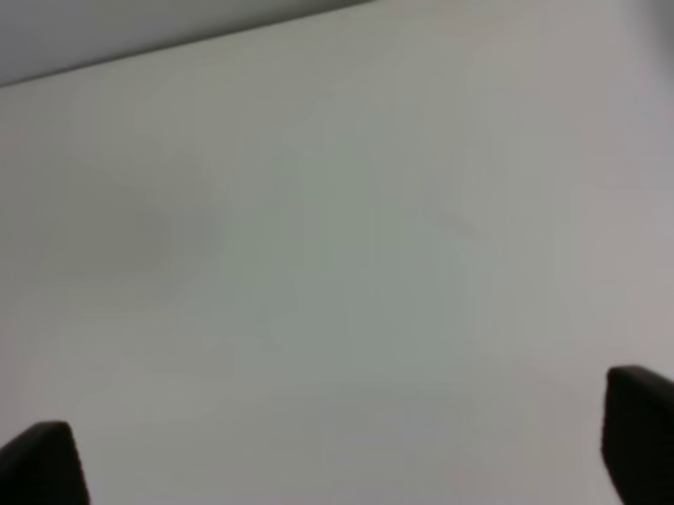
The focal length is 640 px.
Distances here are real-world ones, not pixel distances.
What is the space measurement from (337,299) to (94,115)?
19.9 centimetres

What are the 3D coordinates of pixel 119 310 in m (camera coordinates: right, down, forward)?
(-0.127, 0.037, 0.379)

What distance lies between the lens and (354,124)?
14.43 inches

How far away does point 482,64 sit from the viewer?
0.358 m

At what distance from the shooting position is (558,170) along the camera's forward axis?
33.7cm

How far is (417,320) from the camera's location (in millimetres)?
341

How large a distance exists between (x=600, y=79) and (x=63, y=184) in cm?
31.8

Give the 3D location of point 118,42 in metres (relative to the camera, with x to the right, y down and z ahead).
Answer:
(-0.149, -0.142, 0.444)

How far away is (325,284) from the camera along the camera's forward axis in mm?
354

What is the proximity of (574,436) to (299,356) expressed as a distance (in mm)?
145

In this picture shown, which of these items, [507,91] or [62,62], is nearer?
[507,91]

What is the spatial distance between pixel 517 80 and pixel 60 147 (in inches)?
11.01

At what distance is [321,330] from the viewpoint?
351 millimetres

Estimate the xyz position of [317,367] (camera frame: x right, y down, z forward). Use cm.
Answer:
(-1.0, 6.5, 34.8)

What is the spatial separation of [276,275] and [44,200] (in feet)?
0.524

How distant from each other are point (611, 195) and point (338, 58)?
17.1cm

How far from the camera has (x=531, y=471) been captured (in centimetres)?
31.8

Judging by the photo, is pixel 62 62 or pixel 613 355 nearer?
pixel 613 355

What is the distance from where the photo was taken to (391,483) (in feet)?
1.088

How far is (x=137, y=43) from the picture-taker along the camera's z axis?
44.6cm
